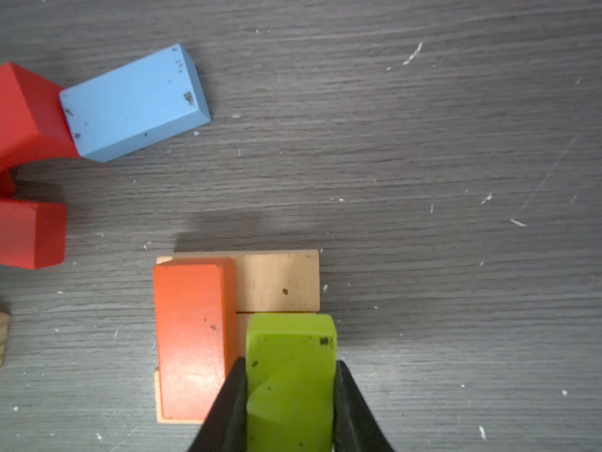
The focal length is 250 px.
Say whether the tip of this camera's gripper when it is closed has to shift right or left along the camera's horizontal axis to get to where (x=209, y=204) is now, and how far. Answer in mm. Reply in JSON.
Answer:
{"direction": "left", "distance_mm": 45}

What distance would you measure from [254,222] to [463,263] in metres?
0.102

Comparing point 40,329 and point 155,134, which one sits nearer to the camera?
point 155,134

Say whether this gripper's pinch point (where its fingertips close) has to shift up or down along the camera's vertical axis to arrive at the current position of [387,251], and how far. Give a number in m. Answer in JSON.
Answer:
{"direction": "up", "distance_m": 0.039}

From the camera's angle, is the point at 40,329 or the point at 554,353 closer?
the point at 554,353

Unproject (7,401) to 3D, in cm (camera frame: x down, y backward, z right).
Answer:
(9.5, -14.5, -17.0)

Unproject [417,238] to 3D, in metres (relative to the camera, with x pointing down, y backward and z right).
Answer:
(0.006, -0.120, 0.055)

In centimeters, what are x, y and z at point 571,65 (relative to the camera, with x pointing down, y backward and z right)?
(-6.6, -11.1, 11.8)

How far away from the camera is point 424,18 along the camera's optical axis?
0.115 metres

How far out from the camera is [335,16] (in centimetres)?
11.8

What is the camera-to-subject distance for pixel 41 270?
0.452 ft

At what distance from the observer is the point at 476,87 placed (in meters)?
0.114

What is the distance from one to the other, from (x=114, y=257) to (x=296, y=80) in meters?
0.126

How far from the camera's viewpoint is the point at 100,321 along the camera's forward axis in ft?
0.448

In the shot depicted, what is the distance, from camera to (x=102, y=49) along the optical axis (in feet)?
0.419

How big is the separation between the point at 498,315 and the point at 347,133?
10.7 cm

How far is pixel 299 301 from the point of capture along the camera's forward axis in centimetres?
11.2

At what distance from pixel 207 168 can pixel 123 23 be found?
0.080 meters

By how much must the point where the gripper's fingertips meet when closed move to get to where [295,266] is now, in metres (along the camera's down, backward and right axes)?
(-0.034, -0.017, -0.001)

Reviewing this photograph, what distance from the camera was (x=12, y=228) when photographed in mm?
119

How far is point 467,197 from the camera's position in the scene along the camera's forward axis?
0.117m

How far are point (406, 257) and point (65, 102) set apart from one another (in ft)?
0.561

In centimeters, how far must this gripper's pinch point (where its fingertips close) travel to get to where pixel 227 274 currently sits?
4.4

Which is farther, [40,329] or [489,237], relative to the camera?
[40,329]

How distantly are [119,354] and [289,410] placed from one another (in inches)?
4.38
